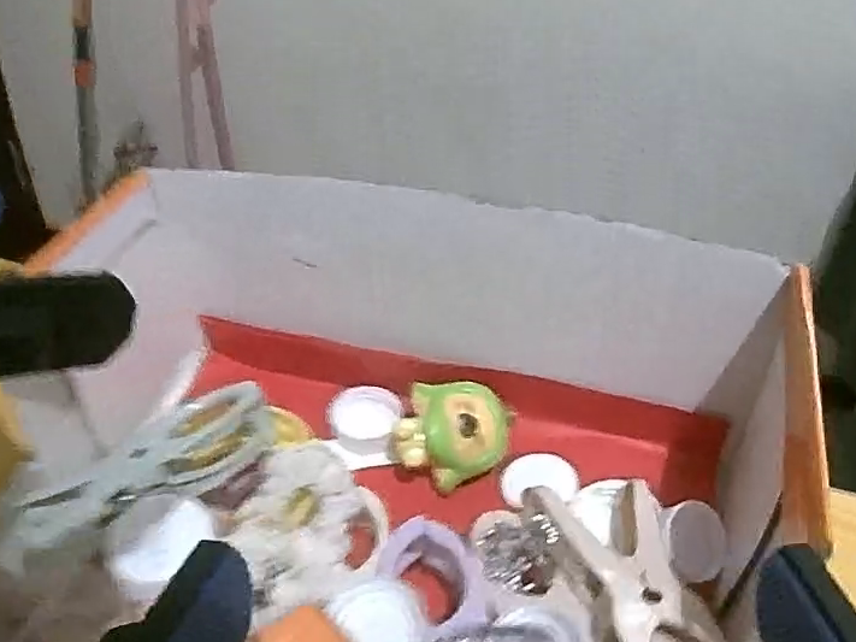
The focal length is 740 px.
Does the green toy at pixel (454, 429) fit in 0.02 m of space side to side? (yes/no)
No
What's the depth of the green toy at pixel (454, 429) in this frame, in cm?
29.4
